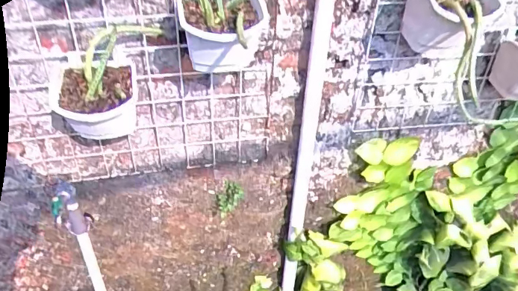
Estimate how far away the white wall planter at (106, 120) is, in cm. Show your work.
Opposite edges: (114, 49), (114, 138)
Physical size ≈ 14.2 cm
Size in the image = 138 − 49 = 89 px
Focal length ≈ 450 px
Depth = focal length × physical size / size in the image = 450 × 14.2 / 89 = 71.8 cm
